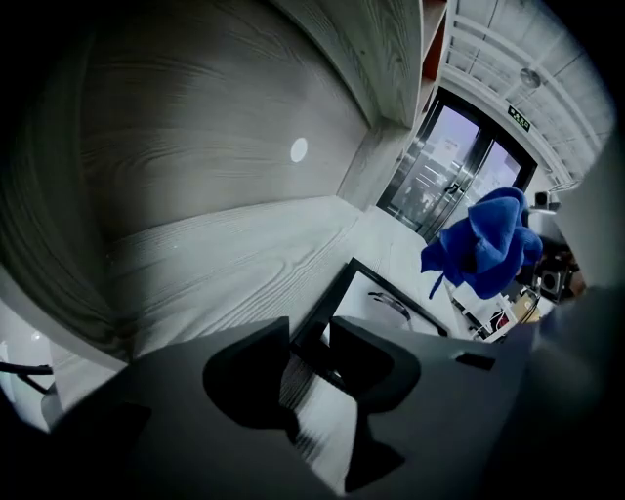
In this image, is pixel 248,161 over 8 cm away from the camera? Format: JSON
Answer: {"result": true}
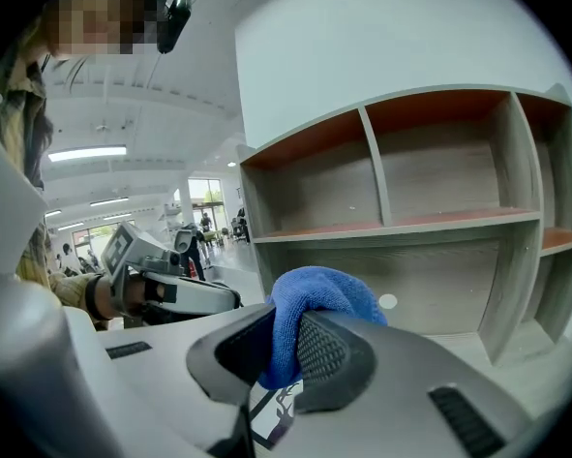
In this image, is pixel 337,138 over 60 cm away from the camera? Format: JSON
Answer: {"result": false}
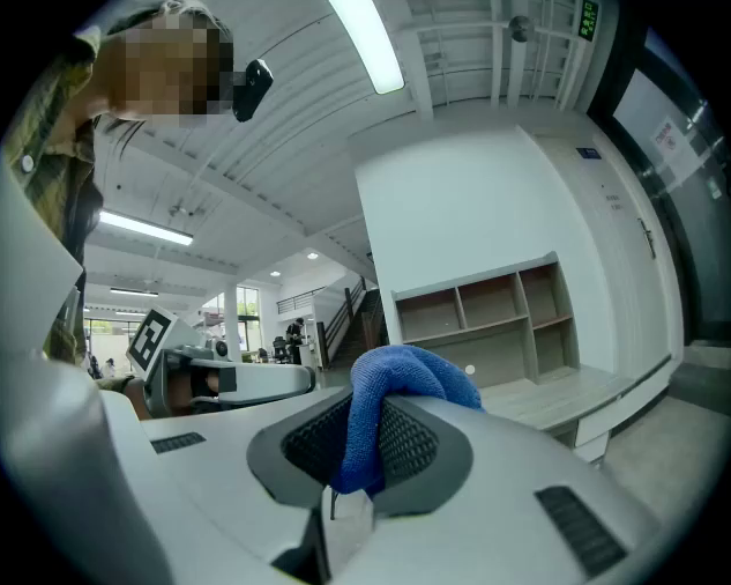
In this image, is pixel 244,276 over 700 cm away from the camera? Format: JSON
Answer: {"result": false}
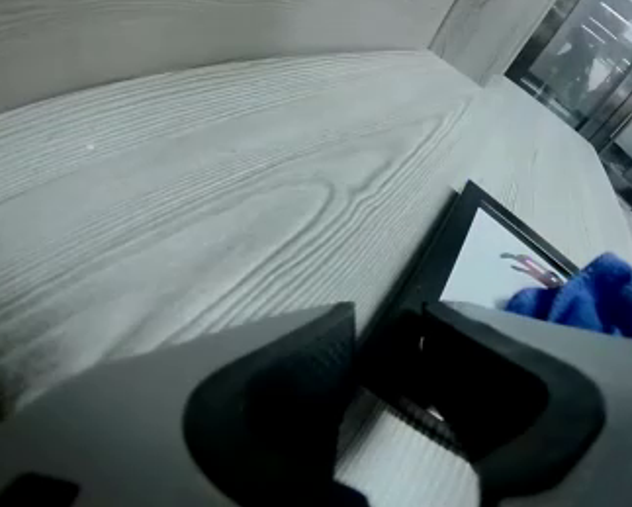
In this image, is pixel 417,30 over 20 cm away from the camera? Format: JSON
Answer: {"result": true}
